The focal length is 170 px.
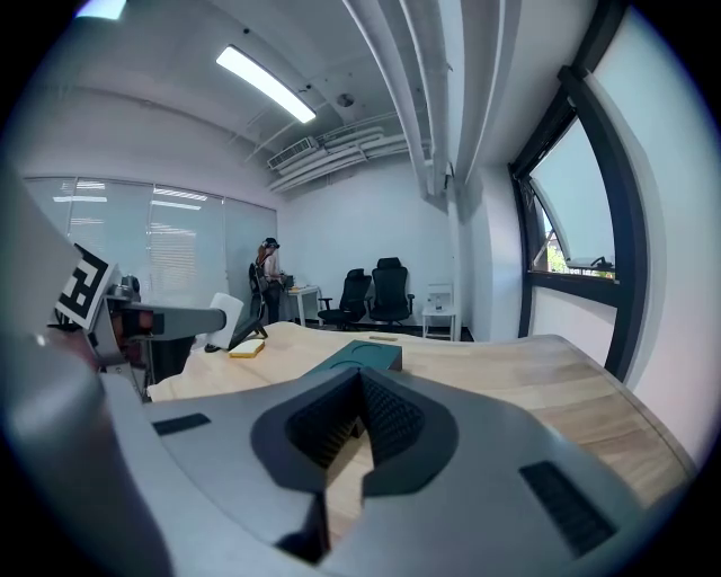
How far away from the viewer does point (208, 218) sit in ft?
6.708

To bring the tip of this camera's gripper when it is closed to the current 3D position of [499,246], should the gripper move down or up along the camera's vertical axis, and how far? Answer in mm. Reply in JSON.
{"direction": "up", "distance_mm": 361}

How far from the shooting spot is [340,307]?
9.022 feet

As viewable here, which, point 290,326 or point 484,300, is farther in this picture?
point 484,300

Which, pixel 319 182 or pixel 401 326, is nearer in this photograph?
pixel 401 326

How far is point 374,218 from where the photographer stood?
8.727 feet

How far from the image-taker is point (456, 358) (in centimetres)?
44.4

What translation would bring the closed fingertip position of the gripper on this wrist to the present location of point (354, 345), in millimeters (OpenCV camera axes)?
(-10, 116, 356)

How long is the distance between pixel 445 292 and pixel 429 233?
2.934 feet

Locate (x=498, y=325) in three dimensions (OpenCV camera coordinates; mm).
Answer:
(1143, 331, 1165)

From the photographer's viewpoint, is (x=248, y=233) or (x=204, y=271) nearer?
(x=204, y=271)

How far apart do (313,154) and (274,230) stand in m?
1.671

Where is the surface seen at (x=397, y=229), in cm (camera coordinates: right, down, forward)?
(57.2, -87.2, 254.8)

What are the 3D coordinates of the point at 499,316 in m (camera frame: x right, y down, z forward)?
(1.141, 0.254, 1.157)

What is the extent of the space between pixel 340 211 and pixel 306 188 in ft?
3.336

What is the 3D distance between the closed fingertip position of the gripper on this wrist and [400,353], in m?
0.349

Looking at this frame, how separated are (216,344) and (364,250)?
8.903ft

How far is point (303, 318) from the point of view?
2769 millimetres

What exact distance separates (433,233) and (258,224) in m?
3.079

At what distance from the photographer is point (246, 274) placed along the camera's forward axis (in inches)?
106.06

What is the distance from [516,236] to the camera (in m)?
1.036

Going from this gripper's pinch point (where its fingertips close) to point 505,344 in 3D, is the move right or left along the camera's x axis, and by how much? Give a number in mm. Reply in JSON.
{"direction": "right", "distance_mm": 502}

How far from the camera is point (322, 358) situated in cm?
53.4

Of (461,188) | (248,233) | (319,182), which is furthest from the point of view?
(319,182)

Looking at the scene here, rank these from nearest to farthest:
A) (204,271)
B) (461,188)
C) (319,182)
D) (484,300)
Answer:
(484,300) < (461,188) < (204,271) < (319,182)

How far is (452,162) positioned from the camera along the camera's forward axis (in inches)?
63.42

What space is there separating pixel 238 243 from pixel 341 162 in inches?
87.17
